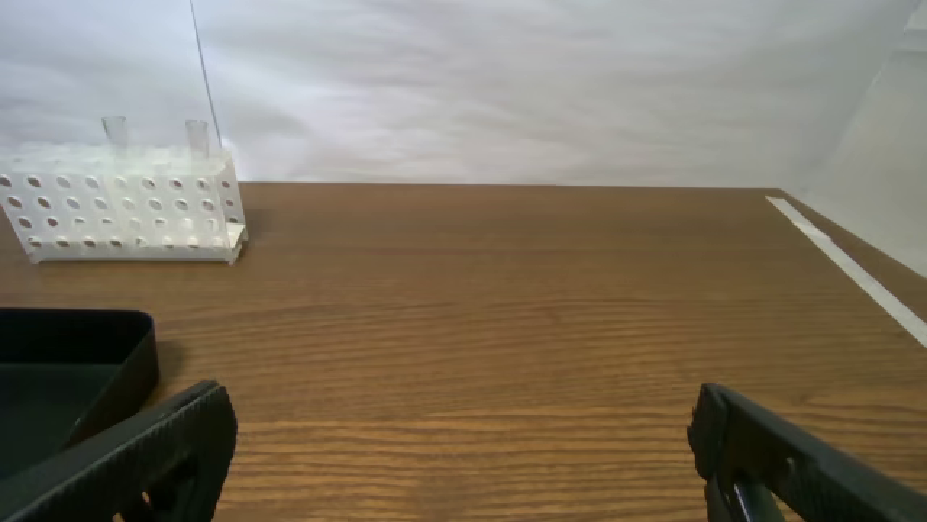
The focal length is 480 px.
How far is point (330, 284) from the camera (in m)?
0.428
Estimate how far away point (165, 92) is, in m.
0.539
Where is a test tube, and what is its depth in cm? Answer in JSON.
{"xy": [197, 128], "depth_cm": 55.0}
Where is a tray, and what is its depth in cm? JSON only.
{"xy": [78, 355], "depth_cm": 32.2}
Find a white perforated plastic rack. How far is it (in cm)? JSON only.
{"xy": [102, 202], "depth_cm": 40.8}
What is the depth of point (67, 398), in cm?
30.5
